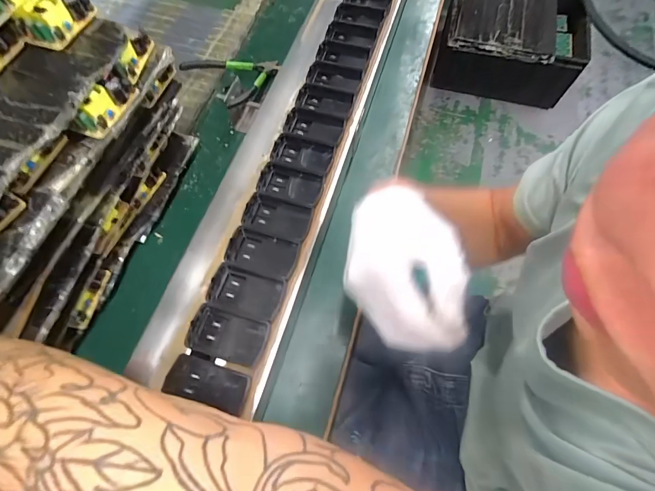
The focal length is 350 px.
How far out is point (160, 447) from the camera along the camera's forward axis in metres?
0.140

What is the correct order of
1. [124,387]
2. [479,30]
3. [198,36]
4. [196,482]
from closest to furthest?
[196,482] → [124,387] → [198,36] → [479,30]

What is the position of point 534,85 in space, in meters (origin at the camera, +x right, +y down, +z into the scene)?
(0.830, -0.642, 1.423)

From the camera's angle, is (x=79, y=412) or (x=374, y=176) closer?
(x=79, y=412)

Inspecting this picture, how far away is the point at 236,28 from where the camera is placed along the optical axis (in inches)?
22.46

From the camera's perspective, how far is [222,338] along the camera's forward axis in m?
0.329

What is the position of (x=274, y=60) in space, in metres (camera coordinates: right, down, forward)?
(-0.083, -0.289, 0.554)

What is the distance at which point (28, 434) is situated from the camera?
0.445 feet

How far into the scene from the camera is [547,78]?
1386 mm

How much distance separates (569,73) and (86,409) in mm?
1732

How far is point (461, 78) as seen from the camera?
1.461m

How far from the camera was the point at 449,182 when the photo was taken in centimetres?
139.0

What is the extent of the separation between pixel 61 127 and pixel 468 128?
1.493 metres

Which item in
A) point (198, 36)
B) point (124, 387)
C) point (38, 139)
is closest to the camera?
point (124, 387)

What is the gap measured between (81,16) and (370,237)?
1.135 ft

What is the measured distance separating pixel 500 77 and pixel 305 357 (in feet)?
4.893

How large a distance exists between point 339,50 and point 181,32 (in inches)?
10.68

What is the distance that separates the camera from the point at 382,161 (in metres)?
0.482

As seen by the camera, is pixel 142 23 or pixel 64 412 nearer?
pixel 64 412

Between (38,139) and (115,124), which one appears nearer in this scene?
(38,139)

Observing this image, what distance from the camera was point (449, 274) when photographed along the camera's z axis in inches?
9.46

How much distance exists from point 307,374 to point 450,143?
4.315 feet

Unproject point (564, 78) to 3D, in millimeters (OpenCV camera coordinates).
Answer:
(918, -647, 1373)
